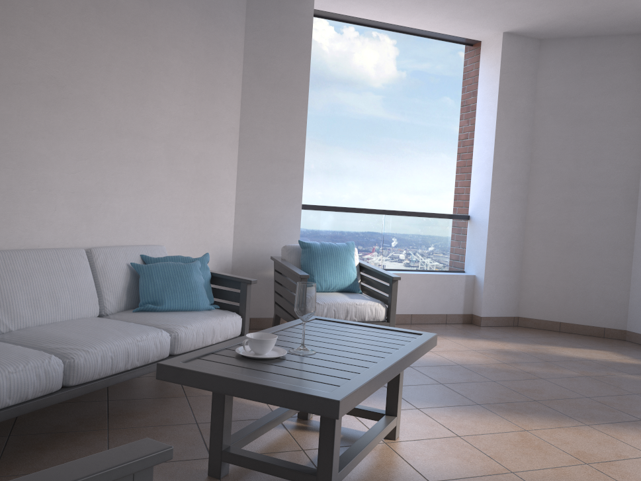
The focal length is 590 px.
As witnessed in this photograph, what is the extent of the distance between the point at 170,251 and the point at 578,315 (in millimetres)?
3983

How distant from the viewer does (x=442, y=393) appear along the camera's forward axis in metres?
3.52

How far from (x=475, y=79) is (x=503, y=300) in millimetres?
2294

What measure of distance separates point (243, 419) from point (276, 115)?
9.38ft

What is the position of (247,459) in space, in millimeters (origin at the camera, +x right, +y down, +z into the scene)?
(-272, 818, 2196)

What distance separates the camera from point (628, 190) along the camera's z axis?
18.2ft

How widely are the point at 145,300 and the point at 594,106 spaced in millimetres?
4622

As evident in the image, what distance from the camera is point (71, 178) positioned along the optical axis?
11.0ft

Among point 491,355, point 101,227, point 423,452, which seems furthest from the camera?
point 491,355

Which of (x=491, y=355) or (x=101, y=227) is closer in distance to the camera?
(x=101, y=227)

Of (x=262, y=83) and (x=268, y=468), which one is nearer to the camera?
(x=268, y=468)

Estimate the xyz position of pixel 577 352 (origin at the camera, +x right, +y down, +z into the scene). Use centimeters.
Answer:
(217, 94, 494)

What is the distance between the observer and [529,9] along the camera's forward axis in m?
5.06

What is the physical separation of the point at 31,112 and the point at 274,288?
7.55 ft

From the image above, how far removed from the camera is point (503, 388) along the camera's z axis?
3732 mm

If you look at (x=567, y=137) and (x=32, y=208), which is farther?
(x=567, y=137)

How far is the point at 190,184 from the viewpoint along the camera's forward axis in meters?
4.36

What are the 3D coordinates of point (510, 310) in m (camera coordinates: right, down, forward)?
(1.93, 0.71, 5.96)

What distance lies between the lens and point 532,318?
5942 mm

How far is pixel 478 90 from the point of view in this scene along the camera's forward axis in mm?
6044

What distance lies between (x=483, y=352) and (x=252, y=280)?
2127 mm

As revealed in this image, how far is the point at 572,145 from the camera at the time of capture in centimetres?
575

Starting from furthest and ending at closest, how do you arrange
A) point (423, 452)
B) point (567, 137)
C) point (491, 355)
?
point (567, 137), point (491, 355), point (423, 452)
